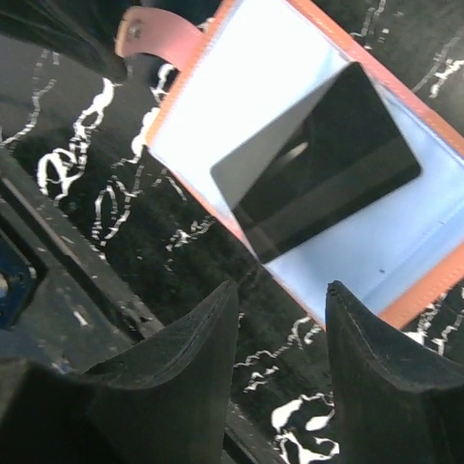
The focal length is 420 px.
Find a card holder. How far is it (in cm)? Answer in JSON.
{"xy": [406, 241], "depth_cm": 18.3}
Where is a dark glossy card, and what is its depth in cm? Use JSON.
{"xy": [343, 161], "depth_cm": 18.4}
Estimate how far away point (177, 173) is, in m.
0.217
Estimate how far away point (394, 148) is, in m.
0.176
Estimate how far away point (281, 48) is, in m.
0.184
